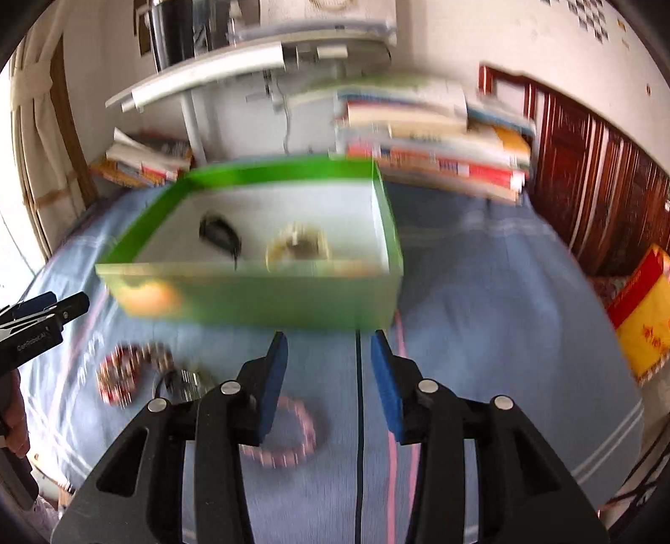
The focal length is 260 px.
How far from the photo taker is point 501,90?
0.421 meters

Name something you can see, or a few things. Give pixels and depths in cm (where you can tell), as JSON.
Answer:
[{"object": "cream plastic watch", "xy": [299, 247], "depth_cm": 25.3}, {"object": "green box", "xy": [259, 294], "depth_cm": 17.8}, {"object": "pink beaded bracelet", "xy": [292, 437]}, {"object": "black rubber-strap watch", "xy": [219, 235], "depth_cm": 28.3}, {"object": "blue striped bedspread", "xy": [482, 294], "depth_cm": 23.1}]

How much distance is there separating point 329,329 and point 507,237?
271 mm

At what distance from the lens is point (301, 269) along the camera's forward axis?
16.2 centimetres

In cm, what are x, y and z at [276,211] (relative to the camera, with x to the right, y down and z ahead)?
(-8.2, -8.5, 35.2)

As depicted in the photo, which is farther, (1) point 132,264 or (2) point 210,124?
(2) point 210,124

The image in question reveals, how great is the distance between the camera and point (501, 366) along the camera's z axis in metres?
0.174

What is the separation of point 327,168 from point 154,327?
0.276 m

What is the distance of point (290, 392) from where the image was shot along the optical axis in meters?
0.176

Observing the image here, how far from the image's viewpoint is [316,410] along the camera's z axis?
0.543ft

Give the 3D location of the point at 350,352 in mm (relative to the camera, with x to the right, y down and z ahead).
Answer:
(12, 64, 198)

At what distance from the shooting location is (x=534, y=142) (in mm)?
481

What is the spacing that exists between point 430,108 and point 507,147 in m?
0.136

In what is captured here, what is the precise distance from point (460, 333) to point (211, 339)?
0.220 m

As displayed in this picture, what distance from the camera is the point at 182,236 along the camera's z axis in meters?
0.317

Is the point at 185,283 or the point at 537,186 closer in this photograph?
the point at 185,283

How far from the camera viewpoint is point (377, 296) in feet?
0.572

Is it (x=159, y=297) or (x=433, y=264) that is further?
(x=433, y=264)
